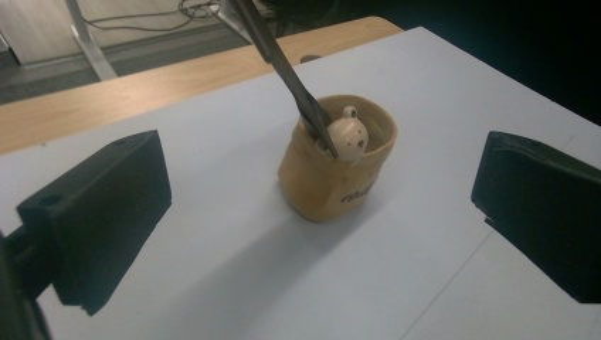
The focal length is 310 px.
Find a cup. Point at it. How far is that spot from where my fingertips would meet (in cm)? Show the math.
Where the fingertips would meet: pixel (314, 156), depth ≈ 10.8 cm
Cup: pixel (333, 170), depth ≈ 21.2 cm
Forward = object depth − fingertip depth = 21.2 − 10.8 = 10.4 cm
Right of the fingertips ≈ 1.8 cm
Down from the fingertips ≈ 0.5 cm
Distance = √(forward² + right² + down²) = √(10.4² + 1.8² + 0.5²) = 10.6 cm
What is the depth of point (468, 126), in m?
0.39
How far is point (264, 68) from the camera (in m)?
0.43
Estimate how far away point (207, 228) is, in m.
0.24
